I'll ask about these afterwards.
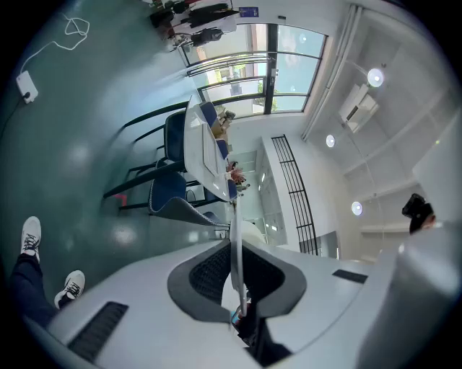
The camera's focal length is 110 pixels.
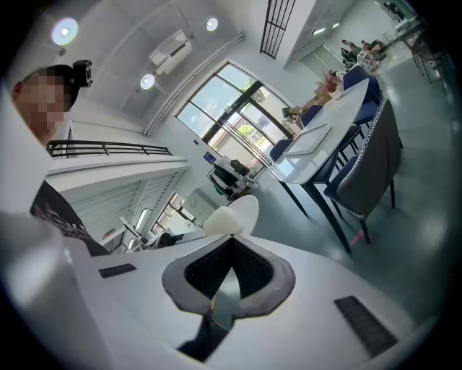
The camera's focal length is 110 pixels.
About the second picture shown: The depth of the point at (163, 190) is 3.93 meters.
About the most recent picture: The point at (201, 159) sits 4.02 meters from the camera.
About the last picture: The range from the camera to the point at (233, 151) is 4.19 meters.
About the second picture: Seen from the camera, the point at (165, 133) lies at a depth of 3.85 meters.
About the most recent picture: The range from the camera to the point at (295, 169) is 0.56 meters.
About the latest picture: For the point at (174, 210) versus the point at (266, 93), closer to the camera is the point at (266, 93).
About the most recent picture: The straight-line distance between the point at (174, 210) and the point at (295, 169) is 5.32 meters.
